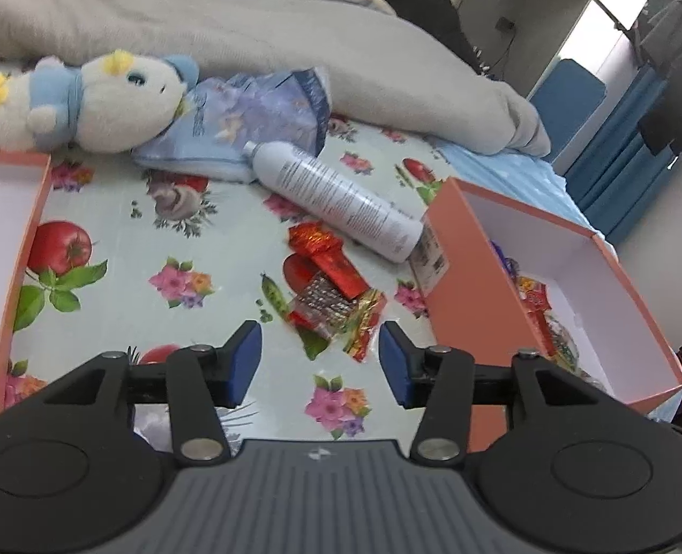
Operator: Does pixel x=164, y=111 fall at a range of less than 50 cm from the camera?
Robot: yes
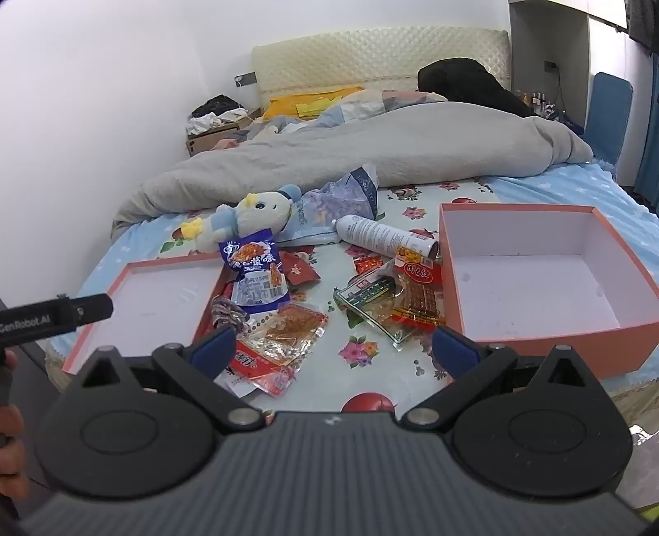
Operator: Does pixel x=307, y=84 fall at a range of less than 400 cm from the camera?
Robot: yes
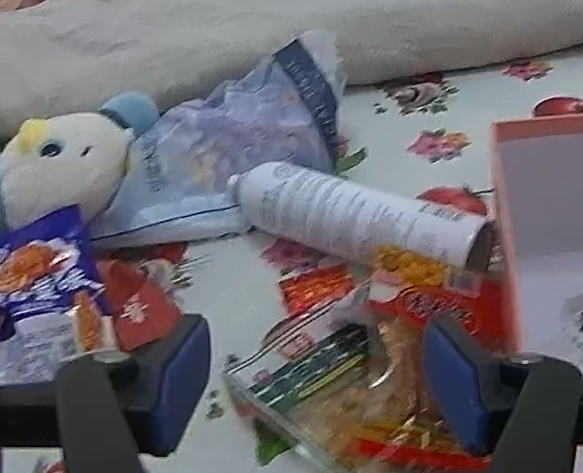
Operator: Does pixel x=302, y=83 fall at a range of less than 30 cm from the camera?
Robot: no
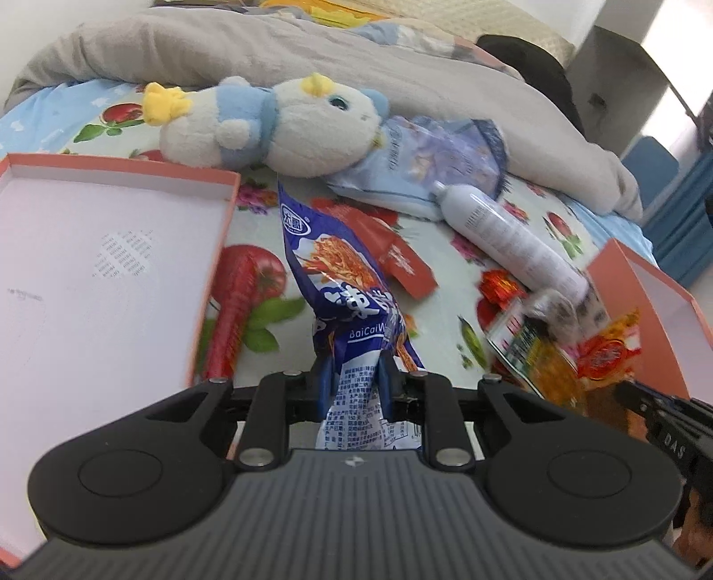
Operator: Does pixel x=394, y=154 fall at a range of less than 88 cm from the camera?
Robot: yes
